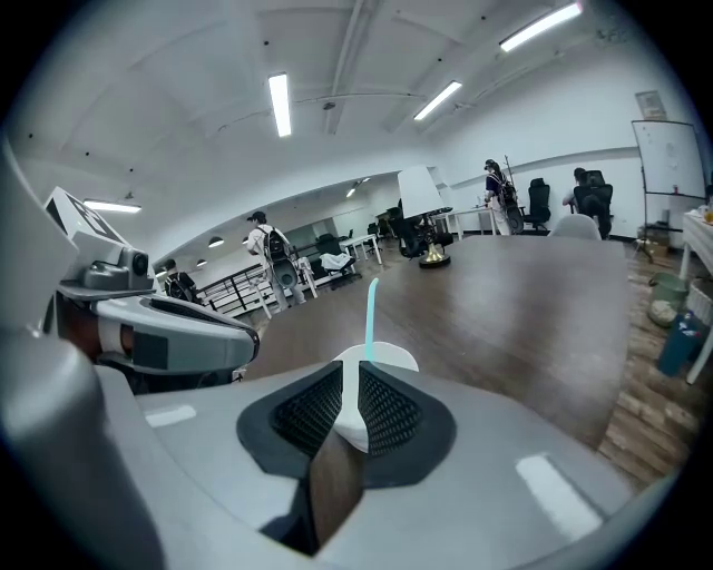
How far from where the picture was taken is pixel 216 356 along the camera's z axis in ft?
0.258

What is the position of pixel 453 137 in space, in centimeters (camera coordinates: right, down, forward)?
(236.0, -343.2, 295.8)

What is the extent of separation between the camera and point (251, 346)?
0.097 m

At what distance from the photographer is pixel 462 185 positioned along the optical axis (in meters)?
3.527

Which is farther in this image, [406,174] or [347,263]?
[347,263]

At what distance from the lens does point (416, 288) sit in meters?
0.485

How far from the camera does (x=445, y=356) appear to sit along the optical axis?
227 mm

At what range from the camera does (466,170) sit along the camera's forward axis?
125.03 inches

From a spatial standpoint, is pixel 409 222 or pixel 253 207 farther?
pixel 253 207

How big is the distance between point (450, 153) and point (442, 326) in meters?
4.976

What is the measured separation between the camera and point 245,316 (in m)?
3.470

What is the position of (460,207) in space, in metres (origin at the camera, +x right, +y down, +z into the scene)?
(2.836, -1.971, 3.906)

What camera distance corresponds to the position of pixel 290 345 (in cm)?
40.3

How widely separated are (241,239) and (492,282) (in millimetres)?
5243

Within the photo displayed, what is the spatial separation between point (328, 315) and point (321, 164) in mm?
3926

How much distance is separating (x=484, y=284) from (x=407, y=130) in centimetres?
507.3

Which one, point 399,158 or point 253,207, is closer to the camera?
point 253,207
